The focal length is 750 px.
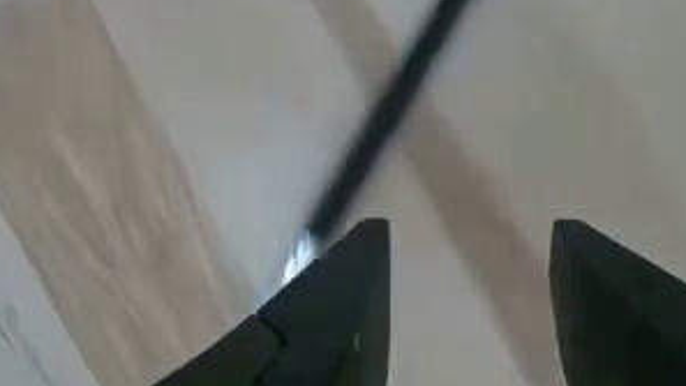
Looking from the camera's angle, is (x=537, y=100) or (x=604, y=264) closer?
(x=604, y=264)

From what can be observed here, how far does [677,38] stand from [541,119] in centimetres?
3.0

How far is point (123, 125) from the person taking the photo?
0.562 ft

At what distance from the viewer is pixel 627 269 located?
86 millimetres

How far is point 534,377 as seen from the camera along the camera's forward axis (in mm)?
157

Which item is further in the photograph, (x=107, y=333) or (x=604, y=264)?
(x=107, y=333)

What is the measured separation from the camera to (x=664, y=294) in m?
0.079

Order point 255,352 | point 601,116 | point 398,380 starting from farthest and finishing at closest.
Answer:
1. point 398,380
2. point 601,116
3. point 255,352

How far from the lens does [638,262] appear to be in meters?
0.088

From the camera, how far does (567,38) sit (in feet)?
0.468

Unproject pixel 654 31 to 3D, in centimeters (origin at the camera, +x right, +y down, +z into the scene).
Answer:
(6.0, -3.1, 13.8)

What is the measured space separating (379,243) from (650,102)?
0.074 m

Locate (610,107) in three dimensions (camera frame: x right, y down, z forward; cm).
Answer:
(5.3, -1.7, 14.3)

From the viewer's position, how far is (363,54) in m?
0.154

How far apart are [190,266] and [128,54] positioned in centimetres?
4.9

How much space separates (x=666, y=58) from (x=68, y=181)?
13.3 cm

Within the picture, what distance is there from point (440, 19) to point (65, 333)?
0.114 meters

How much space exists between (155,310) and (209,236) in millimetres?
22

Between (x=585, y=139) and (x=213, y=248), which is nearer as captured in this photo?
(x=585, y=139)

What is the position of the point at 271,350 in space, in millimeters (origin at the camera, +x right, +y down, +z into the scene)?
(-6, 14, 70)

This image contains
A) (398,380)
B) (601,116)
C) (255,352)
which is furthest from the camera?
(398,380)

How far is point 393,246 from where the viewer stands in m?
0.160

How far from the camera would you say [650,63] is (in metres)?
0.139
